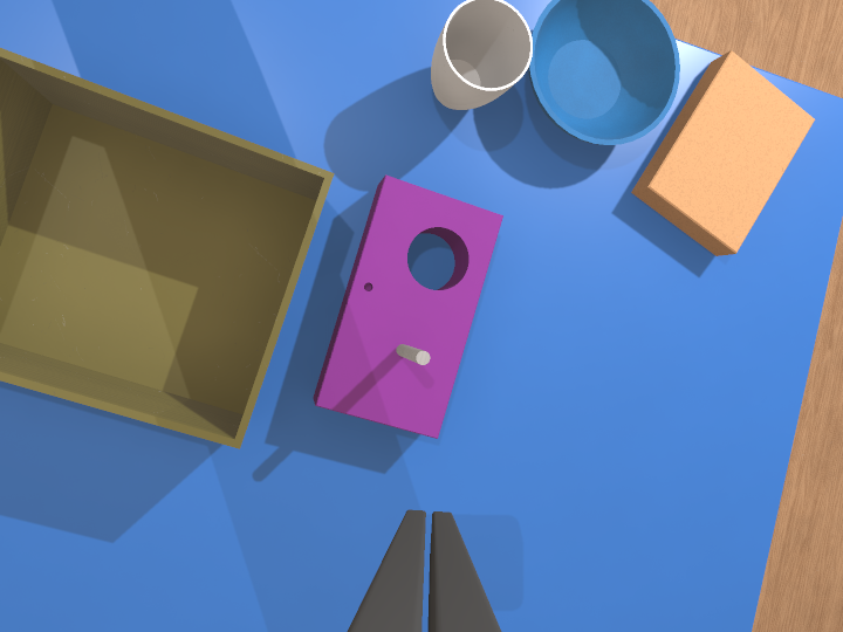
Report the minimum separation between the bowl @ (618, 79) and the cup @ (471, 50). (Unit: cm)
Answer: 1.2 cm
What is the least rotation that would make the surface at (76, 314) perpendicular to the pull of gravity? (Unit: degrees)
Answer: 0 degrees
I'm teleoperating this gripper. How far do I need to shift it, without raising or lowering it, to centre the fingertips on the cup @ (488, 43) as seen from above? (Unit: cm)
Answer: 18.0 cm
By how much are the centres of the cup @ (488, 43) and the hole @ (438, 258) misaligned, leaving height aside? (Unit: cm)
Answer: 10.4 cm
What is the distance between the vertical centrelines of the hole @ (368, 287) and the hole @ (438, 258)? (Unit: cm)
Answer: 4.0 cm
